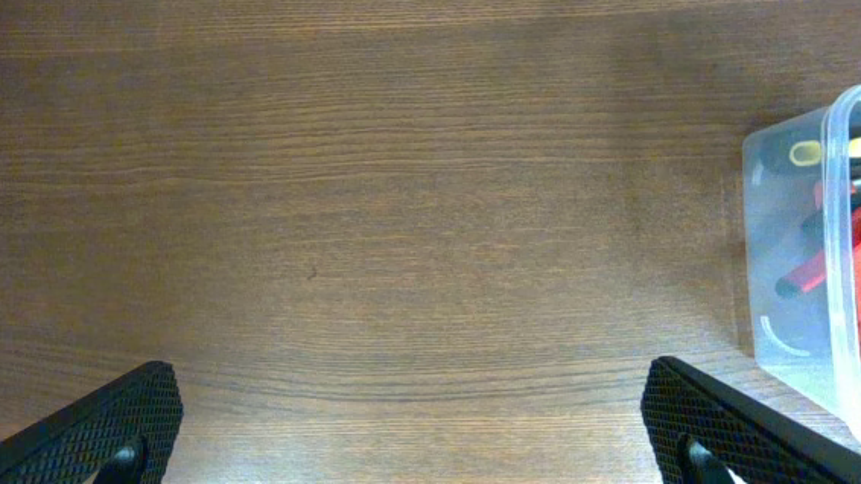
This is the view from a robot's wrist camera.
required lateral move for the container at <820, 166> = Right.
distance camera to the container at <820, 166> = 25 centimeters.
